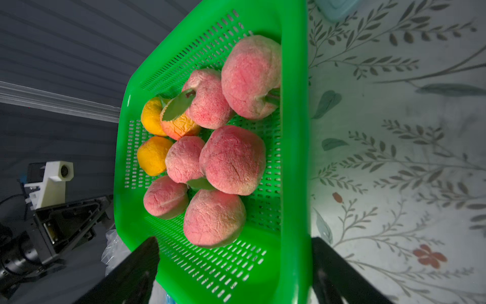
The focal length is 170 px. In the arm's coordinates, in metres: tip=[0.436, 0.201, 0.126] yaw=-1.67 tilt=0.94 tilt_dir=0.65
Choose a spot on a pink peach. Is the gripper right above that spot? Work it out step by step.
Pink peach: at (214, 218)
Going straight down, the gripper lands at: (310, 216)
Error right in the picture ≈ -0.061 m
Error up in the picture ≈ 0.001 m
Picture right, in the arm's axes = (cos(yaw), sin(yaw)) = (cos(-1.67), sin(-1.67)) = (-0.099, -0.995)
Picture up, in the arm's axes = (-sin(yaw), cos(yaw)) = (0.995, -0.099)
Move = error right * picture right + error up * picture up = -0.061 * (-0.099, -0.995) + 0.001 * (0.995, -0.099) = (0.007, 0.061) m
New position = tip + move = (0.436, 0.201) + (0.007, 0.061) = (0.443, 0.262) m
Length of the move = sqrt(0.007^2 + 0.061^2) = 0.061 m
Lined up (within 0.02 m)? 0.061 >= 0.02, so no
